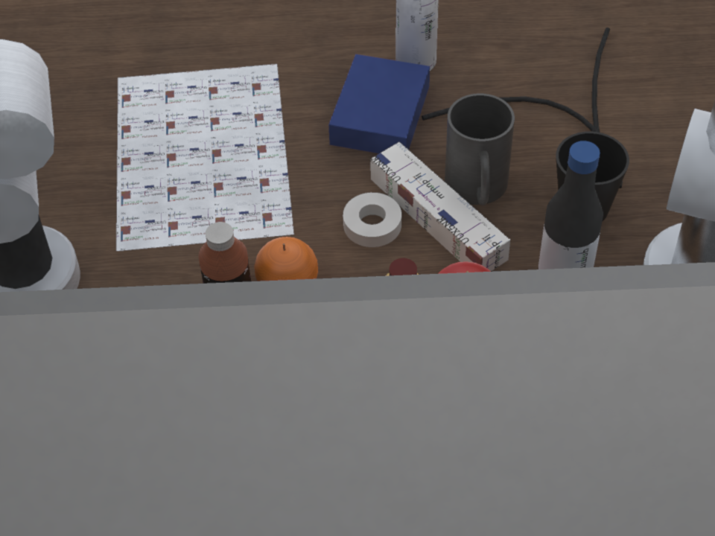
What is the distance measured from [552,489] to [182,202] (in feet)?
2.262

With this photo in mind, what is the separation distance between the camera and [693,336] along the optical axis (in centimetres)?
93.0

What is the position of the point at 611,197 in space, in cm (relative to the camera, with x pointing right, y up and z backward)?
(29.5, 8.2, -153.7)

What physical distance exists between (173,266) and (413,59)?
1.399 ft

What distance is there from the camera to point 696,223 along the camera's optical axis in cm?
140.0

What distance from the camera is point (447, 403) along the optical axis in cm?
98.7

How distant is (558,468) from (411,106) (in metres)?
0.695

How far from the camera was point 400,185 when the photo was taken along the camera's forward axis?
157.1 centimetres

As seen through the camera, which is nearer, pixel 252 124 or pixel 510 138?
pixel 510 138

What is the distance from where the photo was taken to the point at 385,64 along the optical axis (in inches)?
67.05

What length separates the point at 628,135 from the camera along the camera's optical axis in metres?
1.667

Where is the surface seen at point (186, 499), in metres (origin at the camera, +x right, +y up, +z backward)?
(-0.140, -0.189, -1.085)

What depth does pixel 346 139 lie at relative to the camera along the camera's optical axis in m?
1.650

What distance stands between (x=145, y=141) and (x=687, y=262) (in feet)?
2.253

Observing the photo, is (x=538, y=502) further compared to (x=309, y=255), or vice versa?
(x=309, y=255)

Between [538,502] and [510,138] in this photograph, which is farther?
[510,138]

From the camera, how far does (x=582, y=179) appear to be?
134.5 centimetres
